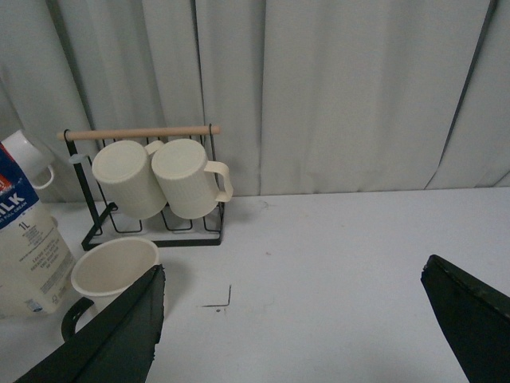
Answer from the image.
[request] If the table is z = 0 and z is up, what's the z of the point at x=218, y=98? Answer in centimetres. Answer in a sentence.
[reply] It's 20.7 centimeters up.
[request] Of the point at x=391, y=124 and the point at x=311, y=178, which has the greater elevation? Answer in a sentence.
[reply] The point at x=391, y=124 is higher.
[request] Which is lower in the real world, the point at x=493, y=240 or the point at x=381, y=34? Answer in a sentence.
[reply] It's the point at x=493, y=240.
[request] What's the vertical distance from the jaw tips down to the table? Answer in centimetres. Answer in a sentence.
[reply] The tips are 25.9 centimeters up.
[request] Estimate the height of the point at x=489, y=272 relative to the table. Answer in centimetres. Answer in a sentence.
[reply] Its height is 0.0 centimeters.
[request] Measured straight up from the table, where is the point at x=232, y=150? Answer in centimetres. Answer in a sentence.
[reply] Its height is 11.2 centimeters.
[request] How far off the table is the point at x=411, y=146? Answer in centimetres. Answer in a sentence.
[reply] It's 11.0 centimeters up.
